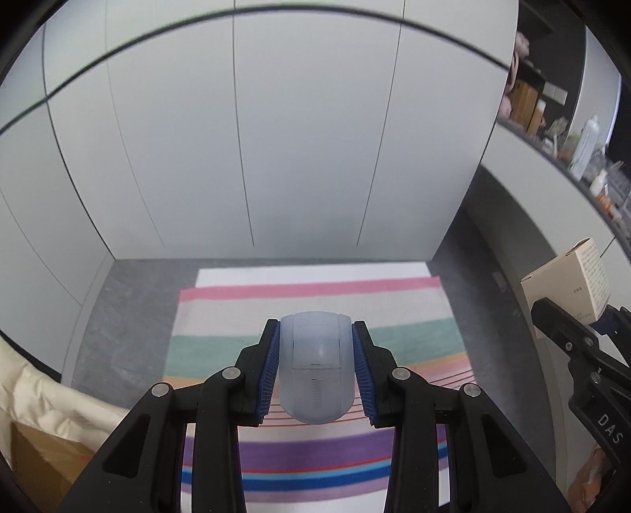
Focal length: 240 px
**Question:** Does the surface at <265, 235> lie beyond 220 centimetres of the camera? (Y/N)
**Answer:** N

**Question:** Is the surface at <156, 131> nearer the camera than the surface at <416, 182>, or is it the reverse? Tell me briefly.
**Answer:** The surface at <156, 131> is nearer.

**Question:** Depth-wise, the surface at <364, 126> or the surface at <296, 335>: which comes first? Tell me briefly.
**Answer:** The surface at <296, 335> is in front.

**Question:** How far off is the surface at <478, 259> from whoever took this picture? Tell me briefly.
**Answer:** 121.9 centimetres from the camera.

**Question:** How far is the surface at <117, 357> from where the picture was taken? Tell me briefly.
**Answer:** That's 73.1 centimetres.

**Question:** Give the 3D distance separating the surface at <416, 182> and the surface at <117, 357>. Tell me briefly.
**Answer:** About 142.2 centimetres, straight-line.

